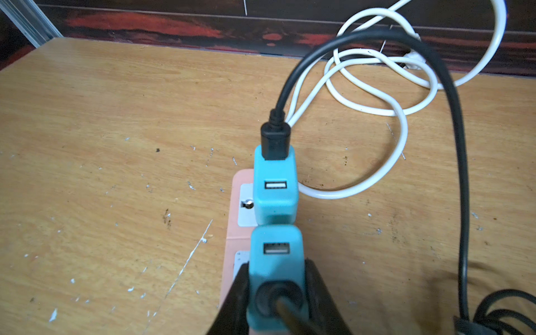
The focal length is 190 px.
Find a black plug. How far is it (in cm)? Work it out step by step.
Position in the image: (276, 128)
Opposite edges: (261, 134), (290, 134)
Apparent span = 290 - 261 = 29 px
Real span: about 1.5 cm
Distance = focal length * real span / apparent span = 190 * 1.5 / 29 = 9.8 cm
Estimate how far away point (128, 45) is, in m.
0.35
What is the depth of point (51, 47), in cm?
36.1
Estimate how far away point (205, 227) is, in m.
0.17
